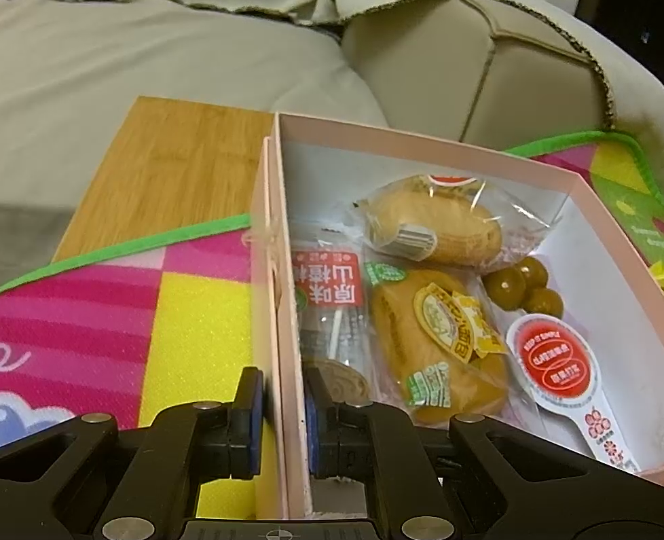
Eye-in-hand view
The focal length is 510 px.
1. The beige sofa at pixel [3, 36]: more than 46 inches from the lens or not? Answer yes or no.
No.
2. Of the wooden board at pixel [180, 165] and the colourful play mat at pixel [113, 314], which is a longer way from the camera?
The wooden board.
3. How far away does the hawthorn lollipop pack at pixel [334, 301] sit from the point where this was shot? Measure in inches.
8.3 inches.
4. depth from camera for the red-lidded spoon pack at pixel [555, 362]
Measure in inches.
9.1 inches.
5. How far from the camera would you say pixel [654, 168] is? Measure in inches.
18.3 inches.
6. Range to pixel [13, 261]? Measure in inches.
16.2 inches.
7. Quick check: how far is the red-lidded spoon pack at pixel [555, 362] from the wooden board at pixel [180, 165]? Measure in inches.
9.9 inches.
8. Which of pixel [533, 176] and pixel [612, 140] is the camera farther from?
Pixel [612, 140].
